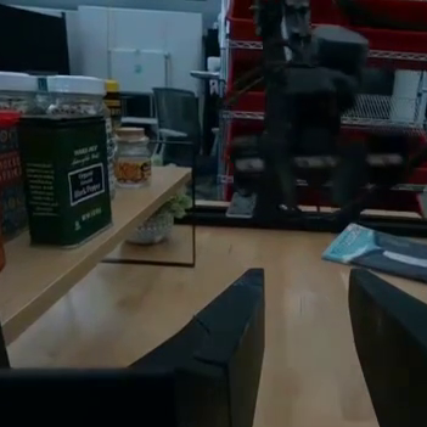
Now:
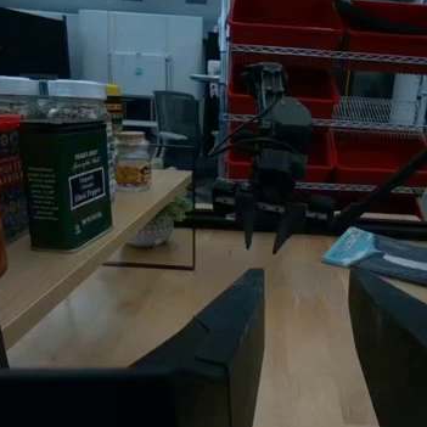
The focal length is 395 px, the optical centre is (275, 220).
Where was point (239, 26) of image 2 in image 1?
[238, 22]
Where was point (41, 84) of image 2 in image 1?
[41, 80]
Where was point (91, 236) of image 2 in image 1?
[91, 232]
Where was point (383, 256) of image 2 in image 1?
[383, 252]
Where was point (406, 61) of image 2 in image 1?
[407, 57]
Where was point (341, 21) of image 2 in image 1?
[341, 17]
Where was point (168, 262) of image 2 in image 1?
[168, 259]
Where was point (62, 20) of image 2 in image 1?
[61, 16]
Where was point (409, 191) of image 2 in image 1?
[409, 188]
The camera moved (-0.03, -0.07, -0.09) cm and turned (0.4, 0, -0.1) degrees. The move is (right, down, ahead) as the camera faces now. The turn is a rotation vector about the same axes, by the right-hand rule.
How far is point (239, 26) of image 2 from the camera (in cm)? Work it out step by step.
Match in image 1: (238, 22)
Lens distortion: small
Without the rotation = (238, 22) rotated by (-0.4, 0, 0.1) degrees = (238, 25)
Shift in x = 238 − 239 = -1 px, too small to triangulate
Depth by eye ≈ 157.1 cm
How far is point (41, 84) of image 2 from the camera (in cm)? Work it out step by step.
Match in image 1: (41, 80)
Lens distortion: small
Without the rotation = (41, 80) rotated by (-0.4, 0, 0.1) degrees = (42, 83)
Shift in x = 42 − 41 = 1 px, too small to triangulate
Depth by eye ≈ 31.0 cm
